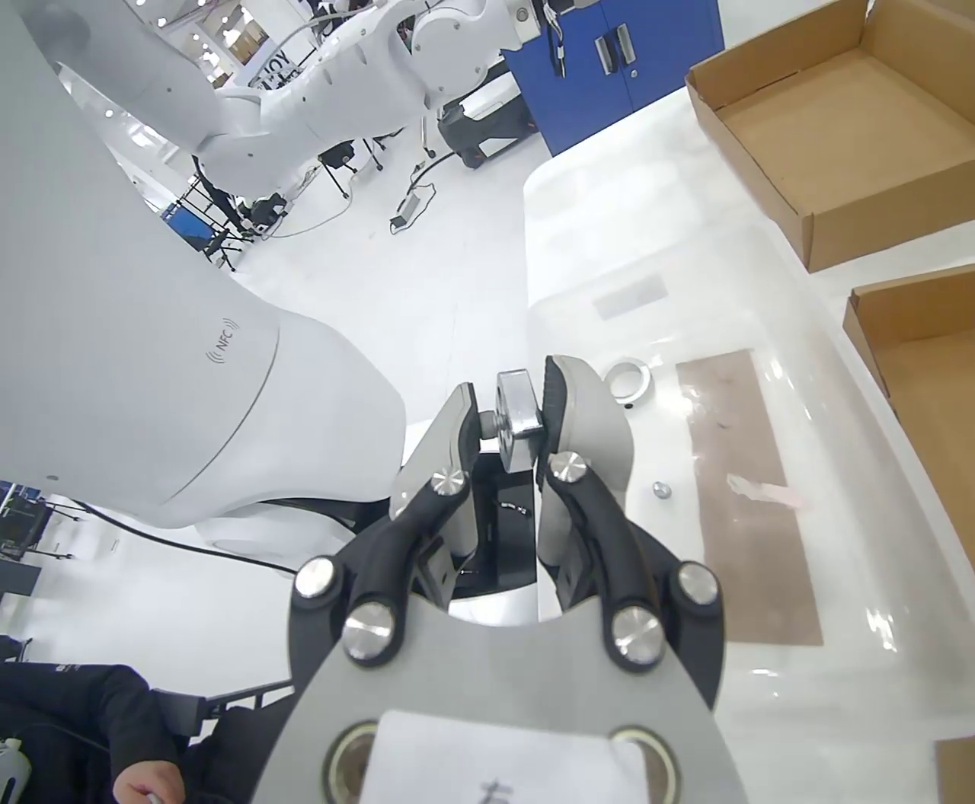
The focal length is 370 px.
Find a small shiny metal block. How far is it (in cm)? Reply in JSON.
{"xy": [518, 422], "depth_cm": 11.3}
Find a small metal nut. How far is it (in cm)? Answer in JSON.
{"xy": [662, 489], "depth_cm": 28.8}
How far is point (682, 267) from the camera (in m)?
0.29
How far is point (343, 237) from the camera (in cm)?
269.7
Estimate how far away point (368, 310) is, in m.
2.03
